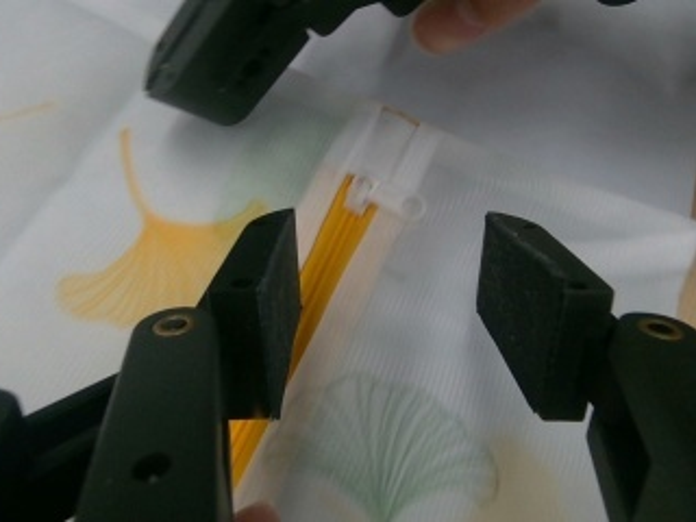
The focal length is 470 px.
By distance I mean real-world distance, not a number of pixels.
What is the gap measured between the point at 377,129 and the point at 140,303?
0.275 feet

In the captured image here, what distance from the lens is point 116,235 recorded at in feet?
0.414

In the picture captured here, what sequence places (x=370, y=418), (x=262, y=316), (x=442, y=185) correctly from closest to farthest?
(x=262, y=316), (x=370, y=418), (x=442, y=185)

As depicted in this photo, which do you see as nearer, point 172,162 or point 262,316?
point 262,316

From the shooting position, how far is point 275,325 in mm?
85

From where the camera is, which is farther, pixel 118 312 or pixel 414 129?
pixel 414 129

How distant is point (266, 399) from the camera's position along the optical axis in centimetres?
7.9

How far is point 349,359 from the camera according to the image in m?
0.121

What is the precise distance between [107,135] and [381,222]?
0.083 meters

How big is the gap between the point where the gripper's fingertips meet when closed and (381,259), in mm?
25

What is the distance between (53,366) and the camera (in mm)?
113

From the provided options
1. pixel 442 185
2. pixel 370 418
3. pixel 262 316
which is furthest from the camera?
pixel 442 185

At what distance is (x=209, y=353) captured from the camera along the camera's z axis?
0.225ft

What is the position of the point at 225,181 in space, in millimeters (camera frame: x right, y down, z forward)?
(-35, -23, 135)

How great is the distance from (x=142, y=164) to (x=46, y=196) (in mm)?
26

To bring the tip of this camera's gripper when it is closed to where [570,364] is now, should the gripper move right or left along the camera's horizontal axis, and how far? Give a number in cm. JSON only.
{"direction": "right", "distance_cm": 3.0}

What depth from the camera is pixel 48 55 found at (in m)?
0.143

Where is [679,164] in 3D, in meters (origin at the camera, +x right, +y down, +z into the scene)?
(0.114, -0.033, 0.158)

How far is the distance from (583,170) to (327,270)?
0.301 feet

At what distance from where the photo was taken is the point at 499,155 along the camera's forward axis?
148 millimetres

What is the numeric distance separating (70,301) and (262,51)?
0.078 metres

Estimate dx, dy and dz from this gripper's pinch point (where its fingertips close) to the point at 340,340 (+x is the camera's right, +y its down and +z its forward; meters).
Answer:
(-0.009, 0.025, 0.015)

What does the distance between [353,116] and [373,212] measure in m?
0.033

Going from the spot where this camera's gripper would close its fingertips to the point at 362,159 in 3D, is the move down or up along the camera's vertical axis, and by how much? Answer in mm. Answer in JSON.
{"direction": "up", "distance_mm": 26}

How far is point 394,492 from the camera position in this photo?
0.111 m

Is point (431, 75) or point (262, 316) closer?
point (262, 316)

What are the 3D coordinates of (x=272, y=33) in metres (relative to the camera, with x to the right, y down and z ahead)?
(-0.018, -0.054, 0.112)
